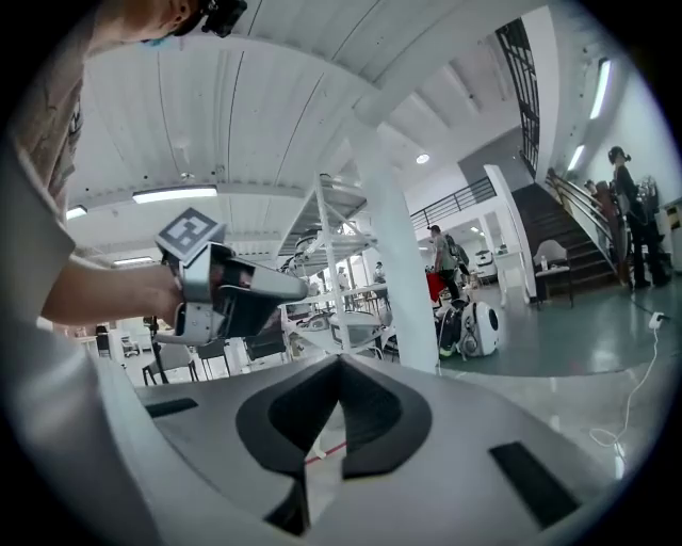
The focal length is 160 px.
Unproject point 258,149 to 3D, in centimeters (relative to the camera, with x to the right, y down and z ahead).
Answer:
(-93.1, -140.4, 145.7)

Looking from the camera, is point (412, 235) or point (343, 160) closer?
point (412, 235)

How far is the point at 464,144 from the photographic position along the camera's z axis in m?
3.843

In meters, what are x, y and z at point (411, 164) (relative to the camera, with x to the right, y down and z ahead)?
(2.729, -4.070, 5.102)

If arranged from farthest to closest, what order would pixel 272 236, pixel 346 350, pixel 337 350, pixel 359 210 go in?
pixel 272 236 → pixel 359 210 → pixel 337 350 → pixel 346 350

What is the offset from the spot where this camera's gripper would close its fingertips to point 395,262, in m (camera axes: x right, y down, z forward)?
(0.402, -0.119, 0.983)

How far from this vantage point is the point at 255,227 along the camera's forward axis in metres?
3.258

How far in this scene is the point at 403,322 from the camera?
106.3cm

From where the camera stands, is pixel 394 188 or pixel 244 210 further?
pixel 244 210

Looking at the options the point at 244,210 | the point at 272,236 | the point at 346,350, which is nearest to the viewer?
the point at 346,350

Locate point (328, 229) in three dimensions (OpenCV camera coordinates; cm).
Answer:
(-7.2, -27.8, 102.6)

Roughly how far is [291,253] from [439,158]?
6390 millimetres

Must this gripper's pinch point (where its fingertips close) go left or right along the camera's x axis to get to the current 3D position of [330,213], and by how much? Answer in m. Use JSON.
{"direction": "left", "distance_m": 0.082}

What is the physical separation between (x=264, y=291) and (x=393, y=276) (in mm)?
1055

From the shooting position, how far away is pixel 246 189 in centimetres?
193.1

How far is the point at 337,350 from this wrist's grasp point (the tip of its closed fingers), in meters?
1.089

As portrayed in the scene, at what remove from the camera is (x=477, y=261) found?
12.195 feet

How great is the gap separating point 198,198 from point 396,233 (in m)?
2.820

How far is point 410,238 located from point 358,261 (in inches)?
233.44

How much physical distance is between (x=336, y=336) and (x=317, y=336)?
0.380 meters

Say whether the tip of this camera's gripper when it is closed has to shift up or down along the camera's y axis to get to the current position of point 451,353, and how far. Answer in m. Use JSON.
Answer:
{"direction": "down", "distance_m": 0.566}

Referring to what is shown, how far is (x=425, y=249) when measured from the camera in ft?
23.641

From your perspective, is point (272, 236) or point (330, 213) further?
point (272, 236)

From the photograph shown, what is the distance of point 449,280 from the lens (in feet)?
7.836

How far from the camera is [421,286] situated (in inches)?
42.48

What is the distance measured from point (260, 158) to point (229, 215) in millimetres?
1507

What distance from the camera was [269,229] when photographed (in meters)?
3.518
